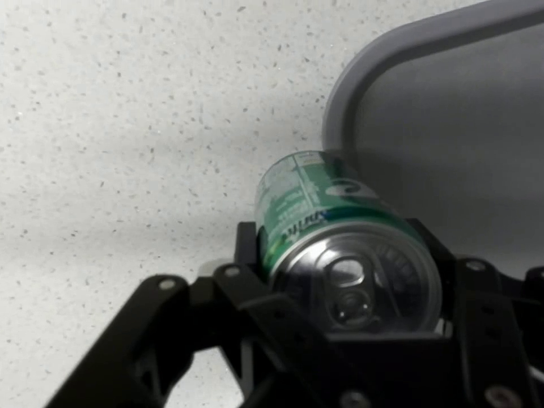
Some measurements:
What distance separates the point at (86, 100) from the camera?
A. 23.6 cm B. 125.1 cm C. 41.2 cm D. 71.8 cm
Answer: A
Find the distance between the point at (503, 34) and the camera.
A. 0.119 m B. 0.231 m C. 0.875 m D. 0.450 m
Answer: B
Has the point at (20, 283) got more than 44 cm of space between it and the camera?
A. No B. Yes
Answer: A
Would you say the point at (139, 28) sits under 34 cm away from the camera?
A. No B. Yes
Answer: B
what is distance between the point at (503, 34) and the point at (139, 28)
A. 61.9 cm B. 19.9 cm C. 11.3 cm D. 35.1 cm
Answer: B
